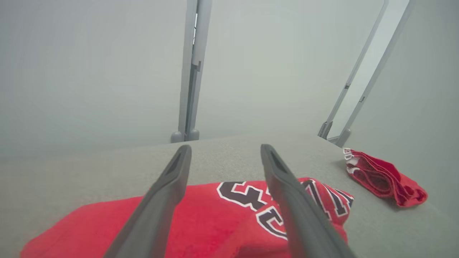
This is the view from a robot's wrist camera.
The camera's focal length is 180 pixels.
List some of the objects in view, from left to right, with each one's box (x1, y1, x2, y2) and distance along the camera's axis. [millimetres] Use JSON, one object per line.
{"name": "folded red cloth", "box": [20, 177, 354, 258], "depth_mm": 179}
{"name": "folded red cloth", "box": [343, 148, 428, 207], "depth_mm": 344}

